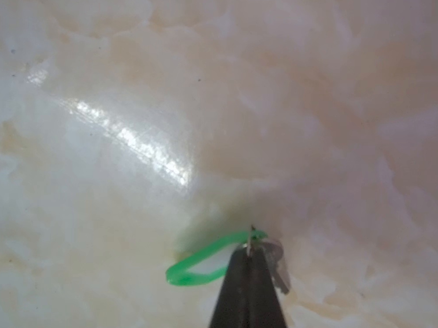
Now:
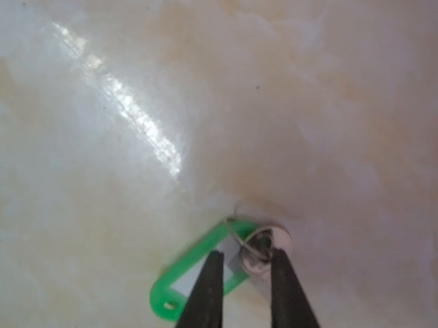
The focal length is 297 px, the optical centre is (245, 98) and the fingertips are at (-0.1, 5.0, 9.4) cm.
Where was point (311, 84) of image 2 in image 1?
[238, 63]
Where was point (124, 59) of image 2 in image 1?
[94, 92]
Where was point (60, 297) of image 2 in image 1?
[101, 305]
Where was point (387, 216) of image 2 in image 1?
[339, 151]
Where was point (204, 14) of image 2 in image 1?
[142, 38]
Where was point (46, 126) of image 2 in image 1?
[53, 163]
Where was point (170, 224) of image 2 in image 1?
[169, 213]
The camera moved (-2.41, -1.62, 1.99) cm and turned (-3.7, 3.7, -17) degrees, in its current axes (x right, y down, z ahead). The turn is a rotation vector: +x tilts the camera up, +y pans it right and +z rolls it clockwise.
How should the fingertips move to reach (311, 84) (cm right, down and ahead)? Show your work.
Match in image 1: (238, 63)
Lens distortion: small
With the camera's turn undone = (238, 63) rotated by (3.7, -3.7, 17) degrees = (232, 40)
Disparity in x = 232 - 311 = -79 px
Pixels from centre = 232 - 245 = -13 px
Depth = (focal length × move right - pixels from centre × move ahead) / disparity = (297 × (-2.41) - (-13) × 1.99) / (-79) = (-715.77 - (-25.87)) / (-79) = -689.9 / (-79) = 8.7 cm
Right of the camera = (x - centre x) × depth / focal length = (311 - 245) × 8.7 / 297 = 1.9 cm
Down from the camera = (y - centre y) × depth / focal length = (84 - 98) × 8.7 / 297 = -0.4 cm
From the fingertips = (right, down, depth) - fingertips = (1.9, -0.4, 8.7) - (-0.1, 5.0, 9.4) = (2.0, -5.4, -0.7) cm
Between the fingers? no
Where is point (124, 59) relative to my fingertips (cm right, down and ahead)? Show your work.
Match in image 1: (94, 92)
Lens distortion: small
With the camera's turn undone = (94, 92) rotated by (3.7, -3.7, 17) degrees = (80, 24)
Disparity in x = 80 - 124 = -44 px
Pixels from centre = 80 - 245 = -165 px
Depth = (focal length × move right - pixels from centre × move ahead) / disparity = (297 × (-2.41) - (-165) × 1.99) / (-44) = (-715.77 - (-328.35)) / (-44) = -387.42 / (-44) = 8.8 cm
Right of the camera = (x - centre x) × depth / focal length = (124 - 245) × 8.8 / 297 = -3.6 cm
Down from the camera = (y - centre y) × depth / focal length = (59 - 98) × 8.8 / 297 = -1.2 cm
From the fingertips = (right, down, depth) - fingertips = (-3.6, -1.2, 8.8) - (-0.1, 5.0, 9.4) = (-3.5, -6.2, -0.6) cm
Between the fingers? no
